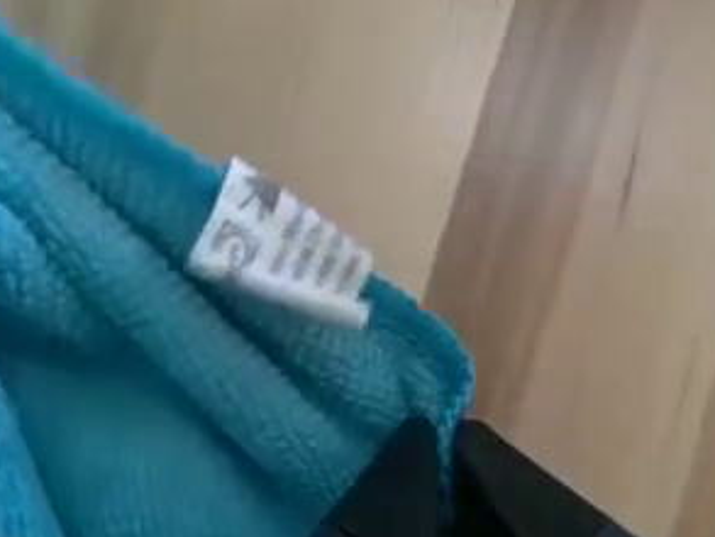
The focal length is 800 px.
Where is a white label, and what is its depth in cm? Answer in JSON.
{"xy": [286, 247], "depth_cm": 10.6}
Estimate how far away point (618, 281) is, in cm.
11.4
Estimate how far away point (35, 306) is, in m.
0.105
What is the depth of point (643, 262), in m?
0.114
